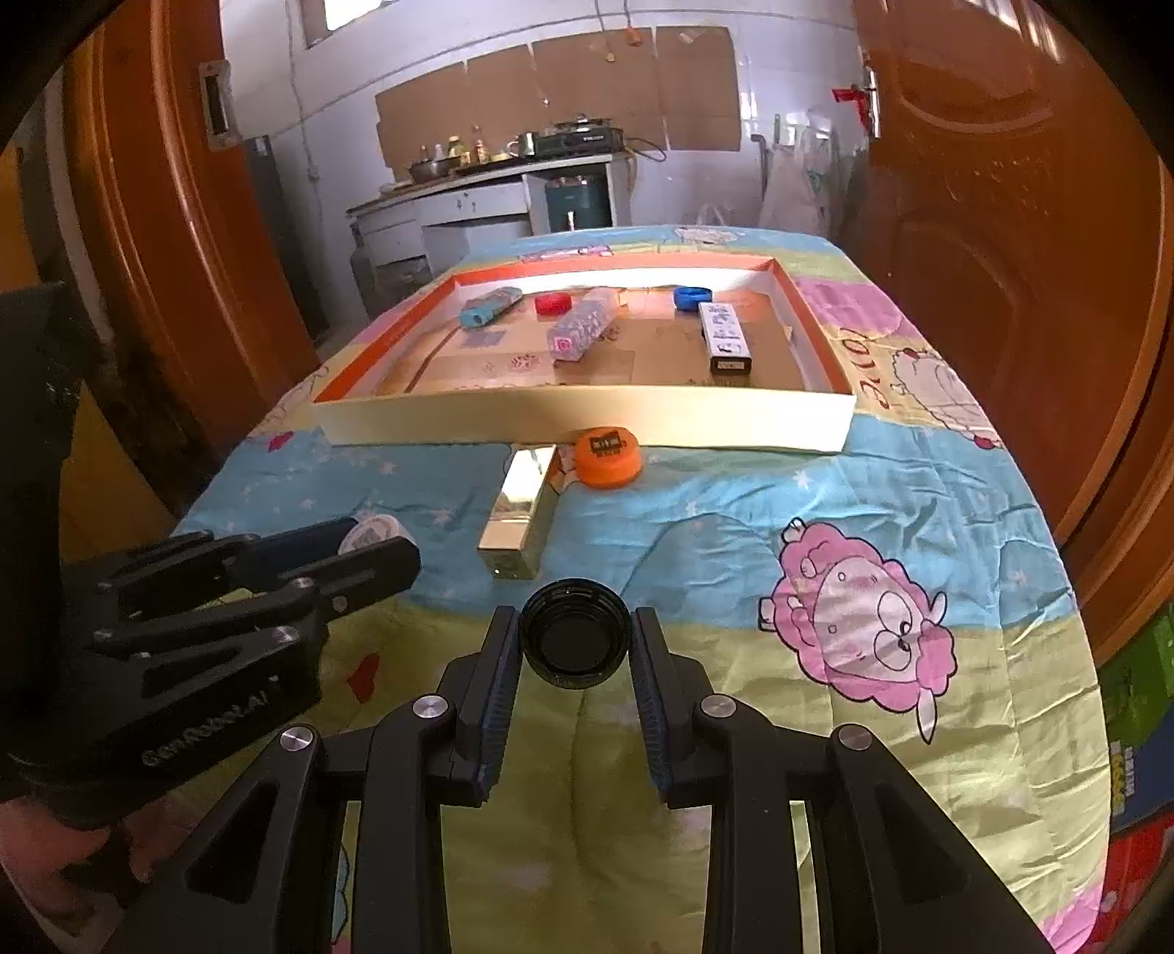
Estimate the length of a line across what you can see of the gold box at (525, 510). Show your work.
Real span ≈ 2.4 cm
Opposite edges: (495, 502), (552, 518)
Span in the image = sqrt((552 - 495)^2 + (518 - 502)^2) = 59 px
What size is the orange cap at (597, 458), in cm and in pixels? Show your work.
Real span ≈ 2.9 cm
Opposite edges: (574, 458), (640, 458)
Span in the image = 640 - 574 = 66 px
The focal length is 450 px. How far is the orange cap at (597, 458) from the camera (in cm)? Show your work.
Depth = focal length * real span / span in the image = 450 * 2.9 / 66 = 19.8 cm
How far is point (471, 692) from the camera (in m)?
0.078
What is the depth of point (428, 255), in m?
1.702
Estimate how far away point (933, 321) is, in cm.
57.0
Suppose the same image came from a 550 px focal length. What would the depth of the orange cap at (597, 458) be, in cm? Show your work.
Depth = focal length * real span / span in the image = 550 * 2.9 / 66 = 24.2 cm
